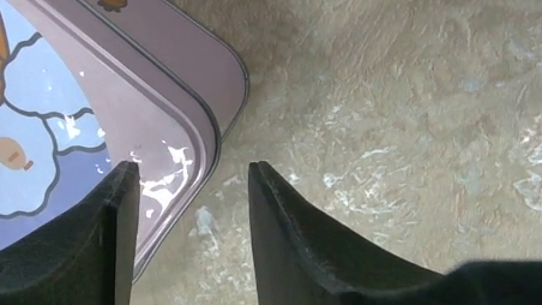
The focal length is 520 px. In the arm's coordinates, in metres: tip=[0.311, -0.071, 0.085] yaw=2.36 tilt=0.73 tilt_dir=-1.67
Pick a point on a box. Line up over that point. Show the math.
Box: at (7, 71)
Going straight down, the gripper lands at: (286, 97)
Offset right in the image: about -0.083 m
Offset up in the image: about 0.017 m
Image right, in the arm's axes = (cos(yaw), sin(yaw)) = (cos(2.36), sin(2.36)) = (-0.710, 0.704)
Image up, in the arm's axes = (-sin(yaw), cos(yaw)) = (-0.704, -0.710)
Move = offset right * image right + offset up * image up = -0.083 * (-0.710, 0.704) + 0.017 * (-0.704, -0.710) = (0.047, -0.071) m
New position = tip + move = (0.311, -0.071) + (0.047, -0.071) = (0.358, -0.142) m
Length of the move = sqrt(0.047^2 + (-0.071)^2) = 0.085 m
Already lined up (within 0.02 m)? 0.085 >= 0.02, so no
